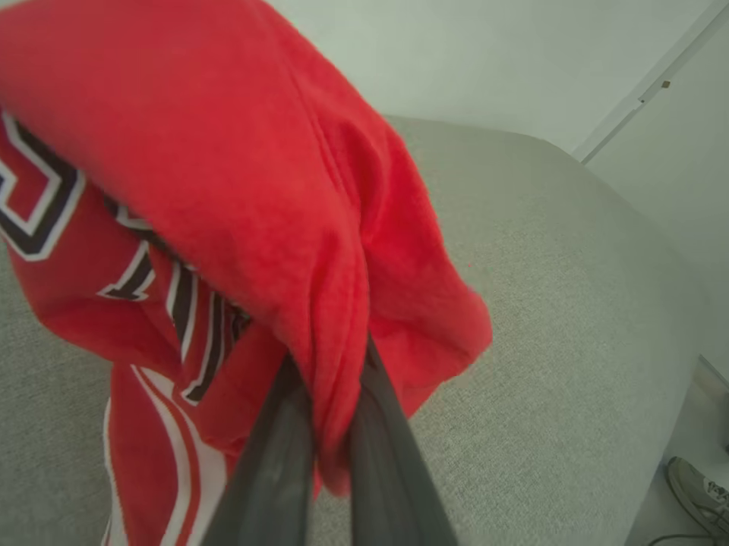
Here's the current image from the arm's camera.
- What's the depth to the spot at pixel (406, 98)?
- 21.9 inches
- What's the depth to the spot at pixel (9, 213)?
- 3.1 inches
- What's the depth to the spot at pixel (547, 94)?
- 26.9 inches
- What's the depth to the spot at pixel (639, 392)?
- 11.0 inches
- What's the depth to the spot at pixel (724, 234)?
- 34.2 inches
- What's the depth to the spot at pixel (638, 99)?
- 32.0 inches
